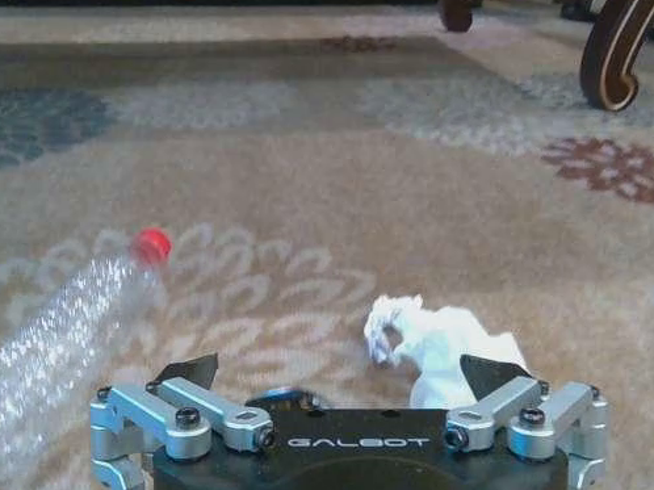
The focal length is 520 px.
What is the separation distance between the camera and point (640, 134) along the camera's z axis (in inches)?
32.73

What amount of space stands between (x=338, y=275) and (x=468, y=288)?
0.120 m

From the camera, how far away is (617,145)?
78.9 centimetres

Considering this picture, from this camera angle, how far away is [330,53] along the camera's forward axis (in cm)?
123.3

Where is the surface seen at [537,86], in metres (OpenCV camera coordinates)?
(0.425, -0.322, 1.045)

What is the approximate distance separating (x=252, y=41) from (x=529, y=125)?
0.783 metres

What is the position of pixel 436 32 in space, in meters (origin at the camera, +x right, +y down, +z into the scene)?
(0.316, -0.615, 1.488)

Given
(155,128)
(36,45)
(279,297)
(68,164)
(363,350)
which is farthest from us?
(36,45)

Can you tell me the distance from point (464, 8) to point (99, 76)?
1034 millimetres

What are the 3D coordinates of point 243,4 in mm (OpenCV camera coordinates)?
(-294, -847, 1798)

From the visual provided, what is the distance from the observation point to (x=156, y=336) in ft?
1.340

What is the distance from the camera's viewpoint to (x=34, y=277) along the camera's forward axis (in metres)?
0.467

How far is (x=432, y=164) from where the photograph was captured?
70.3 cm

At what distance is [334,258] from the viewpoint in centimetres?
51.1

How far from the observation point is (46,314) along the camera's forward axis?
343 mm

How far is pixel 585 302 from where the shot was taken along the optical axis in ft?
1.518

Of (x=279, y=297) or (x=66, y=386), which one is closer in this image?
(x=66, y=386)

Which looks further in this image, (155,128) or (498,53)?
(498,53)

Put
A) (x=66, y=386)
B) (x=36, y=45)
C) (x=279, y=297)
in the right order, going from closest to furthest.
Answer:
1. (x=66, y=386)
2. (x=279, y=297)
3. (x=36, y=45)

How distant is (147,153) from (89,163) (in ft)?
0.252

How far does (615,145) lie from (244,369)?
0.690 m

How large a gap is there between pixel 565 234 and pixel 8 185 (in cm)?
65.4

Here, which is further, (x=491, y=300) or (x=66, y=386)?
(x=491, y=300)
